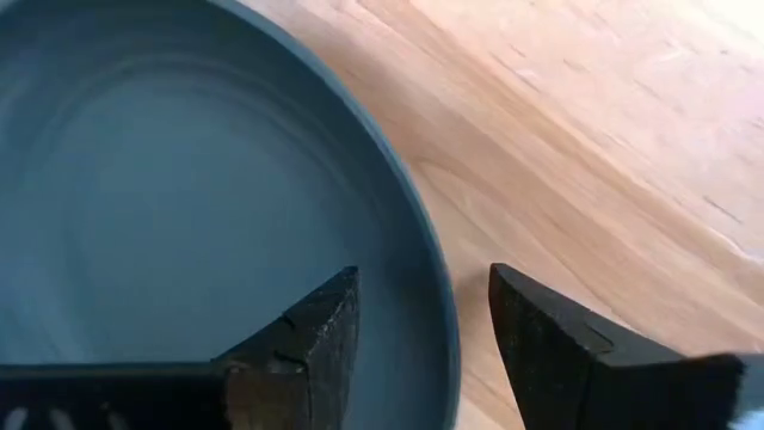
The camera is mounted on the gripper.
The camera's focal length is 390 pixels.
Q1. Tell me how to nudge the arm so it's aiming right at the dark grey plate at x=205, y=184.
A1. 71 millimeters to the left, 21 millimeters up.

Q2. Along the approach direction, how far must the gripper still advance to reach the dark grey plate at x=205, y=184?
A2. 26 millimeters.

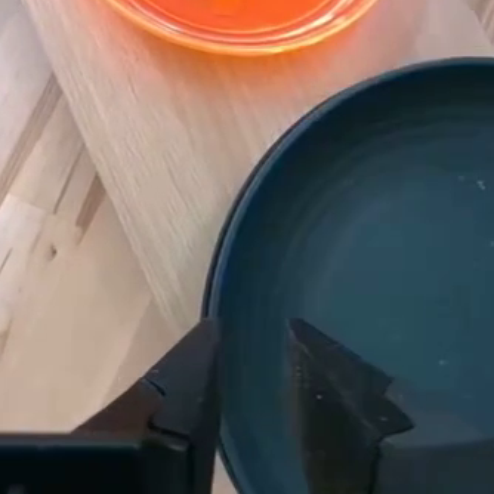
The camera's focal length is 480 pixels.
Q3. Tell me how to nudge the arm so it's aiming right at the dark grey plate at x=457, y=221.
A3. 82 millimeters to the right, 6 millimeters up.

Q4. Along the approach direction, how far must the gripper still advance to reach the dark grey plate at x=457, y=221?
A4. 80 millimeters.

